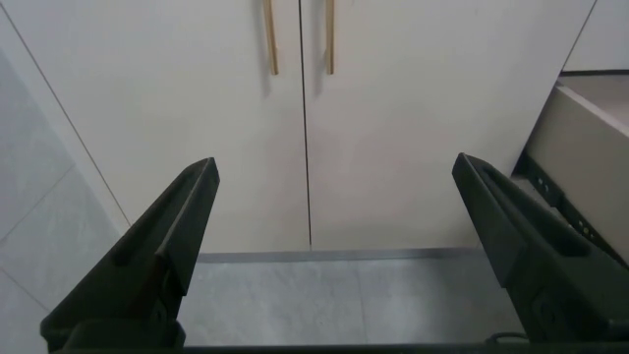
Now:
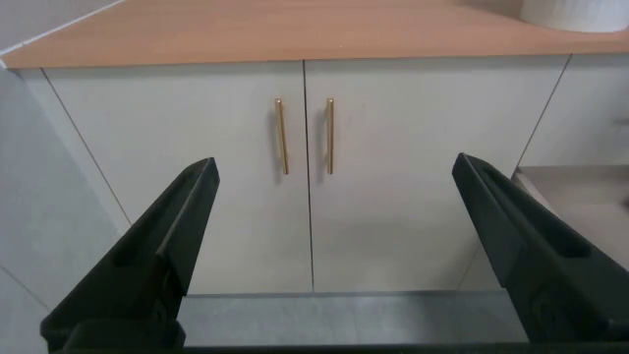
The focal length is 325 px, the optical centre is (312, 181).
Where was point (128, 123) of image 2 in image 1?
[74, 3]
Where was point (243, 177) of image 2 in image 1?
[223, 87]
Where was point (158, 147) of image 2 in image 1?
[116, 42]
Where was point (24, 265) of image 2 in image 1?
out of view
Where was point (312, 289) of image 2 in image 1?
[309, 248]
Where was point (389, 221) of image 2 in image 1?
[400, 152]
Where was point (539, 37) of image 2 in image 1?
out of view
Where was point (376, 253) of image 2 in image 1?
[384, 197]
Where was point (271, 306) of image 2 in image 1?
[264, 271]
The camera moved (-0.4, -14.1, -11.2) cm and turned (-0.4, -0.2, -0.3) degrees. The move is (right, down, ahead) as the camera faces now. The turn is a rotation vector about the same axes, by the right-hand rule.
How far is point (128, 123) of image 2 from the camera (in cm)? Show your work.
Same point in image 1: (74, 3)
Lens distortion: small
Without the rotation = (74, 3) rotated by (0.4, 0.2, 0.3) degrees = (76, -1)
Parallax in y = -1 - 123 = -124 px
Pixels from centre = -1 - 181 = -182 px
Depth = (focal length · move down - pixels from centre · move ahead) / parallax = (325 · (-14.1) - (-182) · (-11.2)) / (-124) = (-4582.5 - 2038.4) / (-124) = -6620.9 / (-124) = 53.4 cm
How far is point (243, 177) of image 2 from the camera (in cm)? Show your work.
Same point in image 1: (223, 87)
Lens distortion: small
Without the rotation = (223, 87) rotated by (0.4, 0.2, 0.3) degrees = (225, 84)
Parallax in y = 84 - 177 = -93 px
Pixels from centre = 84 - 181 = -97 px
Depth = (focal length · move down - pixels from centre · move ahead) / parallax = (325 · (-14.1) - (-97) · (-11.2)) / (-93) = (-4582.5 - 1086.4) / (-93) = -5668.9 / (-93) = 61.0 cm
